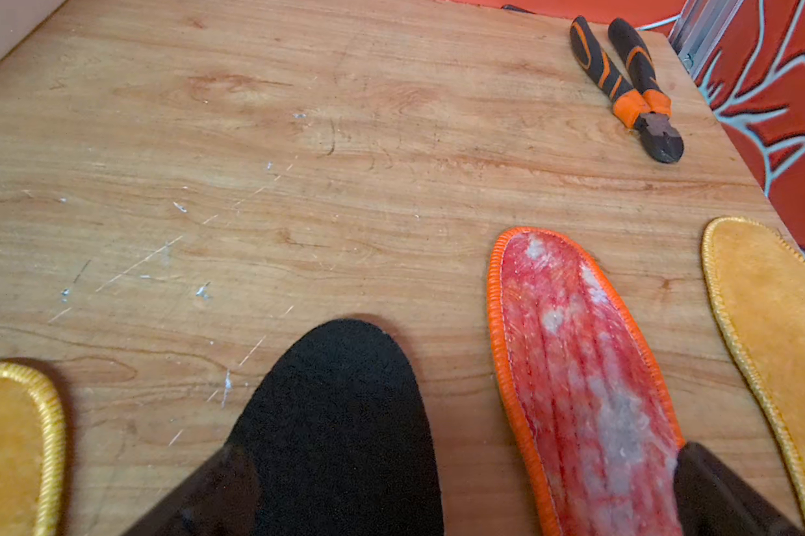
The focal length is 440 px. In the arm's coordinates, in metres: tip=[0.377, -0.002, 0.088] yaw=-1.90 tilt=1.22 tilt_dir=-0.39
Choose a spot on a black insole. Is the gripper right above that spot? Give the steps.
Black insole: pixel (332, 428)
Where the gripper would land: (427, 532)
Gap right in the picture ≈ -0.038 m
Gap up in the picture ≈ 0.029 m
Picture right, in the arm's axes = (cos(yaw), sin(yaw)) = (cos(-1.90), sin(-1.90)) = (-0.323, -0.946)
Picture up, in the arm's axes = (-sin(yaw), cos(yaw)) = (0.946, -0.323)
Move = gap right × picture right + gap up × picture up = -0.038 × (-0.323, -0.946) + 0.029 × (0.946, -0.323) = (0.040, 0.027) m
Target = tip + move = (0.377, -0.002) + (0.040, 0.027) = (0.417, 0.025) m
Distance to move = √(0.040² + 0.027²) = 0.048 m
Lined up (within 0.02 m)? 0.048 ≥ 0.02, so no
